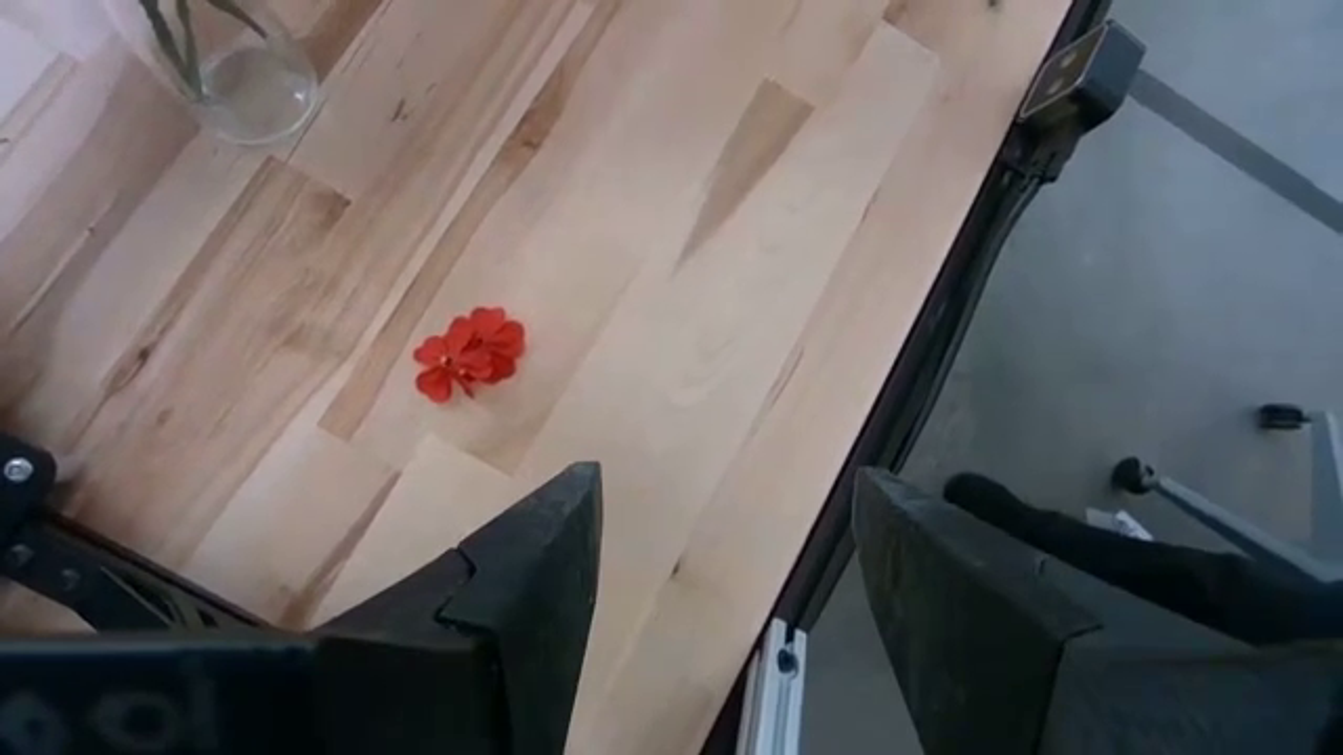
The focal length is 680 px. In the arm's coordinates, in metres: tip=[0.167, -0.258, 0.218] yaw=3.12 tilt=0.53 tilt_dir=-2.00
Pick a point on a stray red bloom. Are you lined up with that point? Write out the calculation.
Stray red bloom: at (473, 355)
Spot straight below the gripper: (595, 482)
Gap right in the picture ≈ -0.057 m
Gap up in the picture ≈ 0.059 m
Picture right, in the arm's axes = (cos(yaw), sin(yaw)) = (cos(3.12), sin(3.12)) = (-1.000, 0.022)
Picture up, in the arm's axes = (-sin(yaw), cos(yaw)) = (-0.022, -1.000)
Move = gap right × picture right + gap up × picture up = -0.057 × (-1.000, 0.022) + 0.059 × (-0.022, -1.000) = (0.056, -0.060) m
Goal = tip + move = (0.167, -0.258) + (0.056, -0.060) = (0.223, -0.318) m
Length of the move = √(0.056² + (-0.060)²) = 0.082 m
Lined up (within 0.02 m)? 0.082 ≥ 0.02, so no
